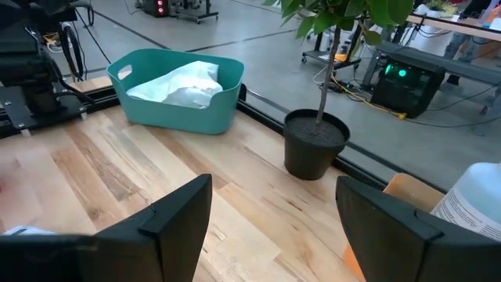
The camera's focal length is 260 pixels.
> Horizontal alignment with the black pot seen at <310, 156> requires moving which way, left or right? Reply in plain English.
Right, as far as I can tell.
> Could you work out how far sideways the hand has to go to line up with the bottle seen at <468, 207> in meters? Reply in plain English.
Maybe 0.248 m right.
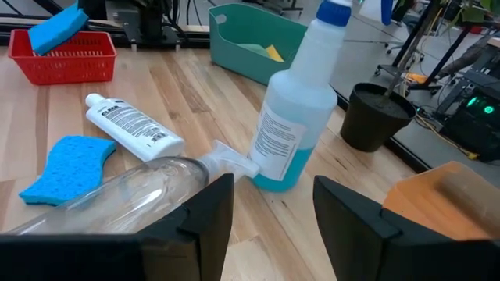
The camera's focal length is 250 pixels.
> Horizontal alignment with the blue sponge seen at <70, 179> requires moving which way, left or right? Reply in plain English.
Left, as far as I can tell.
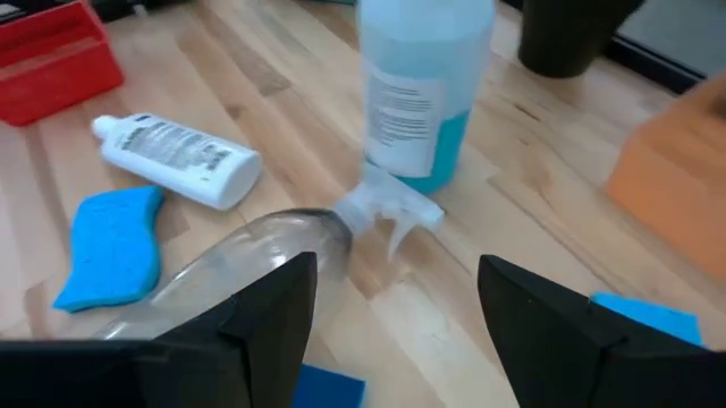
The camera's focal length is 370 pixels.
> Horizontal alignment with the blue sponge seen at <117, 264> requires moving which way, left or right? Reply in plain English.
Left, as far as I can tell.
